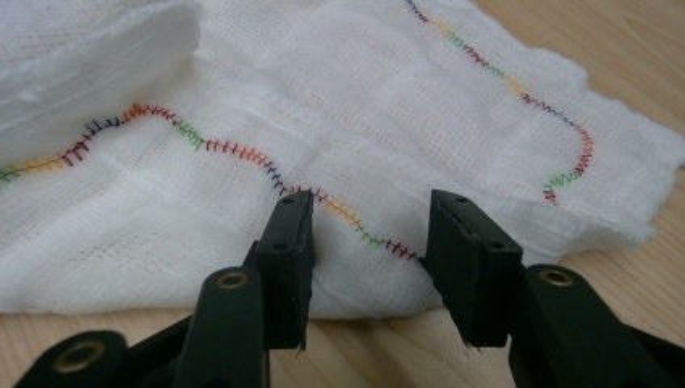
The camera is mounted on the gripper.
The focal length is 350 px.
Q: Pixel (x=42, y=170) nearer to the lens than pixel (x=488, y=80)?
A: yep
Q: Give me the depth of pixel (x=88, y=104). Answer in inches.
A: 4.2 inches
Q: Distance between pixel (x=42, y=170) and pixel (x=88, y=104) please
Answer in inches.
A: 1.0 inches
Q: Which one is more in the foreground, pixel (x=404, y=335) or pixel (x=664, y=191)?
A: pixel (x=404, y=335)
Q: Would you say pixel (x=71, y=138) sits under 1.9 inches away from the camera?
A: nope
Q: How far does the camera sit from pixel (x=550, y=202) in inches?
A: 4.4 inches
